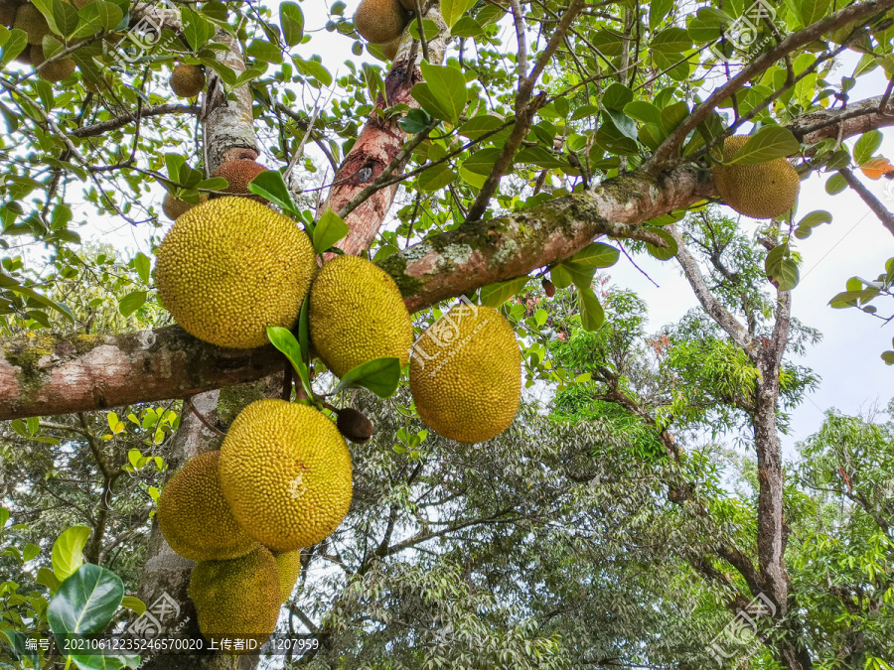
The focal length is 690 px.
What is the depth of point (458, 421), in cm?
137.9
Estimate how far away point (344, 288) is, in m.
1.249
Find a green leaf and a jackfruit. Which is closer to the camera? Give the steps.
Green leaf: at (85, 602), depth ~ 95.7 cm
Jackfruit: at (234, 272), depth ~ 117.4 cm
Depths: 95.7 < 117.4
Answer: green leaf
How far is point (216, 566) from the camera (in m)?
1.528
